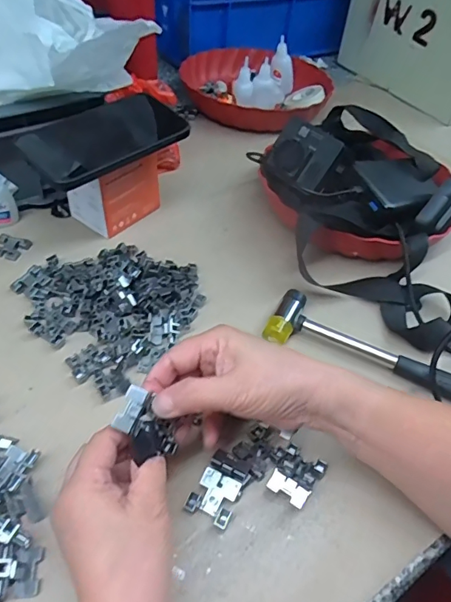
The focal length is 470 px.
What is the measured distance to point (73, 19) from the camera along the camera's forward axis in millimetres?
471

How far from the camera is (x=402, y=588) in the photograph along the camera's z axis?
0.999 ft

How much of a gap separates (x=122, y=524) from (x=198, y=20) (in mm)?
849

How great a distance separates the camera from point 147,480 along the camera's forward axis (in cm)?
26.5

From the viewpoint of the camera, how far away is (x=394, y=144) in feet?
1.93

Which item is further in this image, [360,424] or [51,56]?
[51,56]

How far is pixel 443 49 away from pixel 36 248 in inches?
30.48

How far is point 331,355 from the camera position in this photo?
437mm

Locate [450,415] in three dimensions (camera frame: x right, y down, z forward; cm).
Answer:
(15.5, 7.9, 31.8)

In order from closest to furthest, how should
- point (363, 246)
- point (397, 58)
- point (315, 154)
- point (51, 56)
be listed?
1. point (51, 56)
2. point (363, 246)
3. point (315, 154)
4. point (397, 58)

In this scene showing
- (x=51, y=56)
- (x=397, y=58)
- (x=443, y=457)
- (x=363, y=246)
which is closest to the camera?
(x=443, y=457)

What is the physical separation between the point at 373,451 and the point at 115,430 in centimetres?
17.1

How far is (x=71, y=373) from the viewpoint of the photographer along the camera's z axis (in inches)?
15.71

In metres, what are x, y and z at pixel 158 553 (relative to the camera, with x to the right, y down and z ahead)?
(-0.036, 0.134, 0.251)

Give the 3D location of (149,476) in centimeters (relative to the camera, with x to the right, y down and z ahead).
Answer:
(-4.3, 10.0, 26.7)

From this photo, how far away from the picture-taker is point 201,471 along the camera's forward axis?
0.34 metres

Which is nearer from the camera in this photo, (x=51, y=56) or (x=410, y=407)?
(x=410, y=407)

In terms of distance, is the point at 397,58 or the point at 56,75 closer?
the point at 56,75

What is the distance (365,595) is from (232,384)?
0.530ft

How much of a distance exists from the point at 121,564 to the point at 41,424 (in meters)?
0.17

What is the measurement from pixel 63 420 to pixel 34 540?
0.298ft

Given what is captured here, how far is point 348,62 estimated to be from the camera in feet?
3.16

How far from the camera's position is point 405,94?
94.8cm
